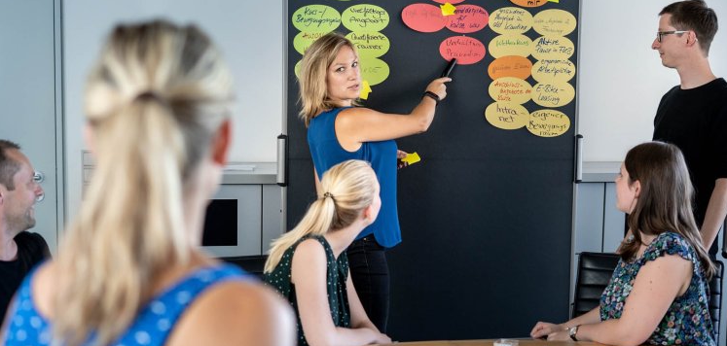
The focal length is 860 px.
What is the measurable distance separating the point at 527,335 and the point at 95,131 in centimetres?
341

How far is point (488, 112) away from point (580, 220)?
0.81 m

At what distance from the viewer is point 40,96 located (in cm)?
420

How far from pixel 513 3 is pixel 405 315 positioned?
148cm

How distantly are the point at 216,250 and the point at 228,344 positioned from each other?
3195 mm

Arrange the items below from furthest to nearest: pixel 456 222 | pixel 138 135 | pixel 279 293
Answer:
1. pixel 456 222
2. pixel 279 293
3. pixel 138 135

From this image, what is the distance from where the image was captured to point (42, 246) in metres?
2.49

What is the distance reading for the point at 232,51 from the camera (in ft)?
14.2

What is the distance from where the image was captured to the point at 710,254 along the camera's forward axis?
3278mm

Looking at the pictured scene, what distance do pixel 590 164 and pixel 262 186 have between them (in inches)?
69.3

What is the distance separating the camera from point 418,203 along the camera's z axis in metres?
3.80

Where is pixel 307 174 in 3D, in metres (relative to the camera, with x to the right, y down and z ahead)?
(-0.24, 0.01, 3.70)

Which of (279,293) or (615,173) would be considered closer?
(279,293)

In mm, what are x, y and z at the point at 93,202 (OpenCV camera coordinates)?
(-253, 28, 811)

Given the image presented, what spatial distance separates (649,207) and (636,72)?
96.5 inches

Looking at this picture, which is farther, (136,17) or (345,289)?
(136,17)

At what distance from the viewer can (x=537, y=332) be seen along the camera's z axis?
260 cm

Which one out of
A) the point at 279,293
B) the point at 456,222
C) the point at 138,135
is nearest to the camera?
the point at 138,135

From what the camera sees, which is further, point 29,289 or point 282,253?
point 282,253

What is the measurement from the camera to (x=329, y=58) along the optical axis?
3079mm

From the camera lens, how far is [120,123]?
0.80 m

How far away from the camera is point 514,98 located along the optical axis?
3.82m

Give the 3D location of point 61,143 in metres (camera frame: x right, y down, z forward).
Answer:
(-1.48, -0.15, 4.24)
